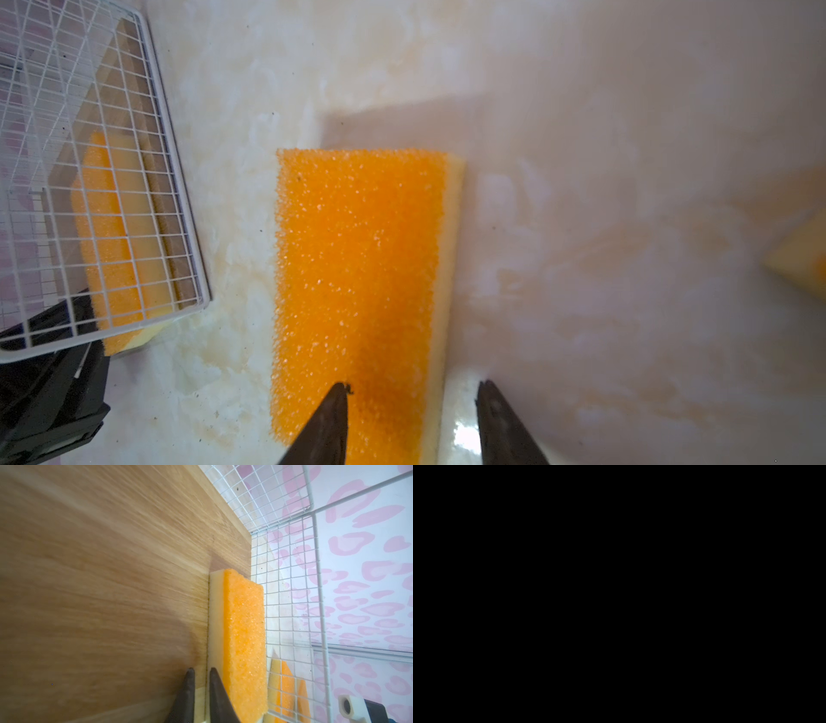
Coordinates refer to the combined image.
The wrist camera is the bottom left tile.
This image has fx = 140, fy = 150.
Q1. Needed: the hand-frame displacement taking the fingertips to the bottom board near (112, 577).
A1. 41 mm left, 64 mm up, 4 mm forward

